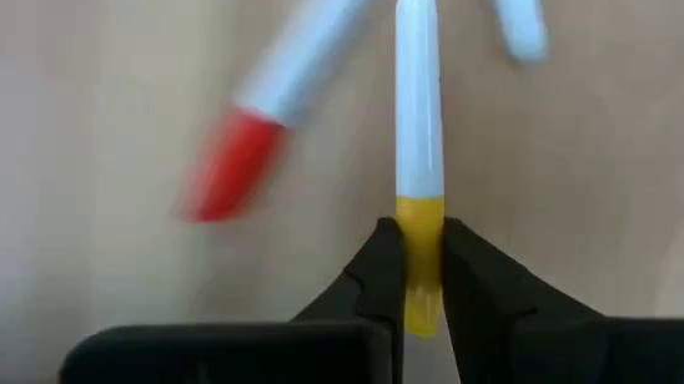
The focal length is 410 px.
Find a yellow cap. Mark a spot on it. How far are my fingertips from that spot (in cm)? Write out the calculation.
Where the fingertips would meet: at (416, 234), depth ≈ 11.0 cm
Yellow cap: at (421, 231), depth ≈ 9.2 cm
Forward = object depth - fingertip depth = 9.2 - 11.0 = -1.8 cm
Right of the fingertips ≈ -0.1 cm
Down from the fingertips ≈ -0.4 cm
Straight-line distance = sqrt(forward^2 + right^2 + down^2) = sqrt((-1.8)^2 + (-0.1)^2 + (-0.4)^2) = 1.8 cm
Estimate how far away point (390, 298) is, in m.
0.066
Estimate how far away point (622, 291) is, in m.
0.116
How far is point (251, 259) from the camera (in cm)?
12.4
